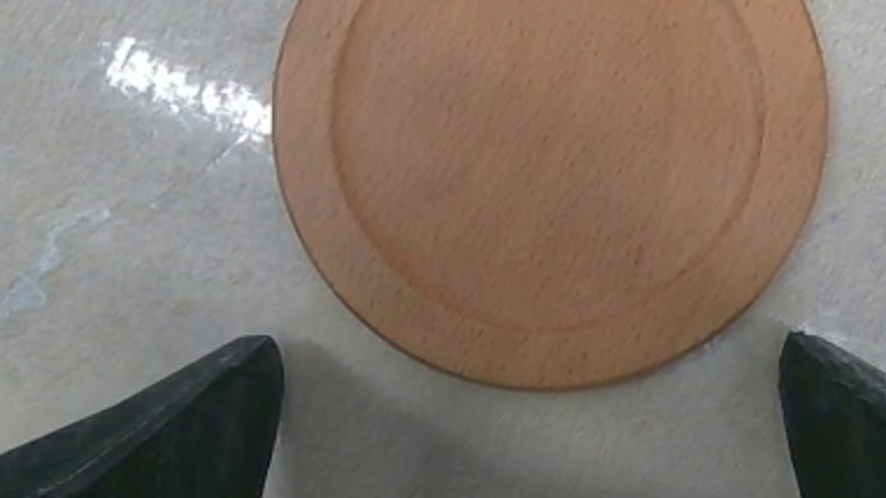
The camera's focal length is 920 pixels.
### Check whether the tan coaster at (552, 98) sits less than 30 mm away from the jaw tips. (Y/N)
N.

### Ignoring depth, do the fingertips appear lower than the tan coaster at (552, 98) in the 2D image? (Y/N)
Y.

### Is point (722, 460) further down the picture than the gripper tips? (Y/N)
Y.

